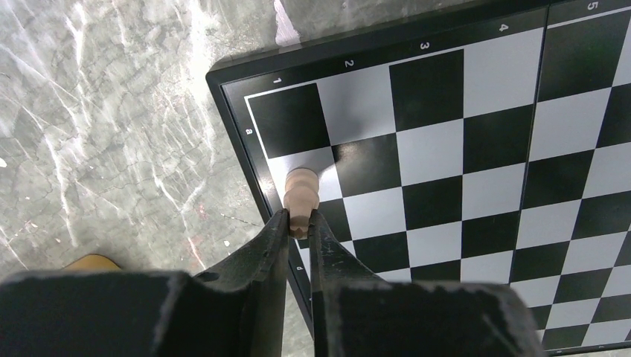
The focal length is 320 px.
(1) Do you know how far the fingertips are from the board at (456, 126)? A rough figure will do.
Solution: Roughly 8 cm
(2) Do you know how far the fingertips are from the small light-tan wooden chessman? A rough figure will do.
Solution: Roughly 1 cm
